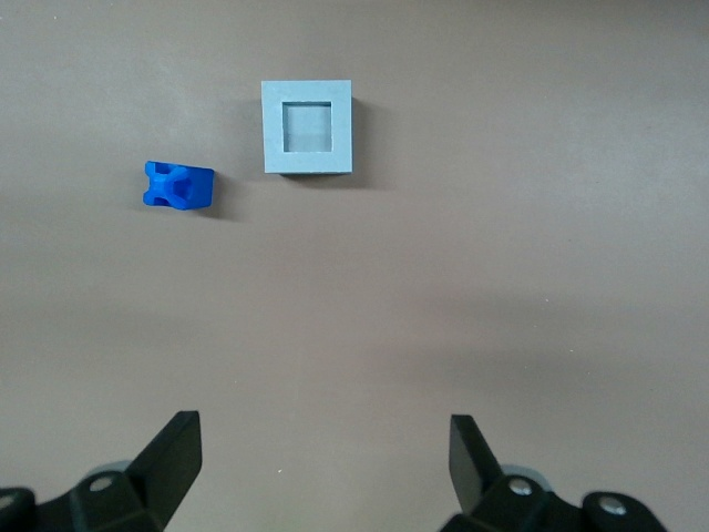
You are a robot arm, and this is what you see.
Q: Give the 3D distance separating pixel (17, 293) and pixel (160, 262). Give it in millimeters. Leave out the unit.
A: 190
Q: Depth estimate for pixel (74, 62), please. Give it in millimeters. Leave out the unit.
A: 493
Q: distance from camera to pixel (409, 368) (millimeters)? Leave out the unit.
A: 567
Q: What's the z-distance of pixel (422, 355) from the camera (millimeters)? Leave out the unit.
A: 564
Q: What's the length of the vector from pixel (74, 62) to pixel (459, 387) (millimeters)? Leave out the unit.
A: 619
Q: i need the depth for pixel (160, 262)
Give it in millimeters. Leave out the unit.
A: 537
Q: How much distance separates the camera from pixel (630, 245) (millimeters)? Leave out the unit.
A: 541
